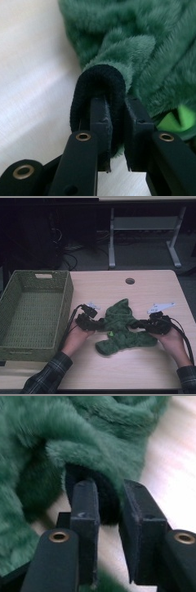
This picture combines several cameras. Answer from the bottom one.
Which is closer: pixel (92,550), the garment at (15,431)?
pixel (92,550)
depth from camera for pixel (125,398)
about 14.4 centimeters
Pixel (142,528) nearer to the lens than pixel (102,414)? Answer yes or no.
yes
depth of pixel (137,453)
about 14.0 centimeters
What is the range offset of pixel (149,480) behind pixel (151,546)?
about 8.8 centimeters
